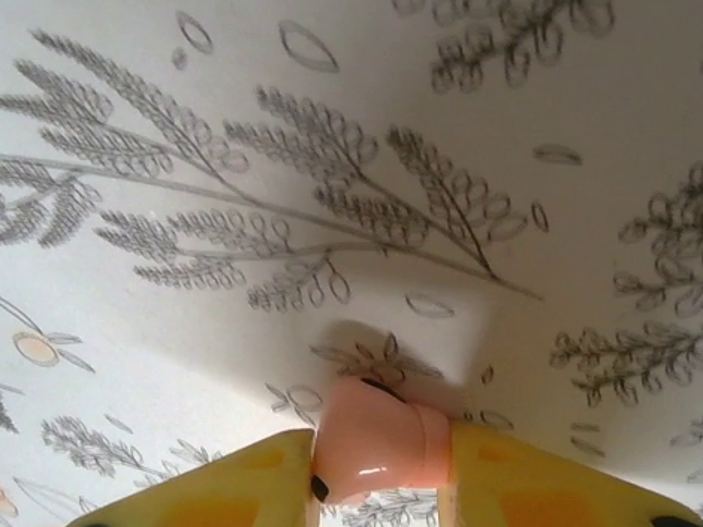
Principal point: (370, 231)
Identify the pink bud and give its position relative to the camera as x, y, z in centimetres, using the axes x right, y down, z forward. (0.1, 2.9, 8.1)
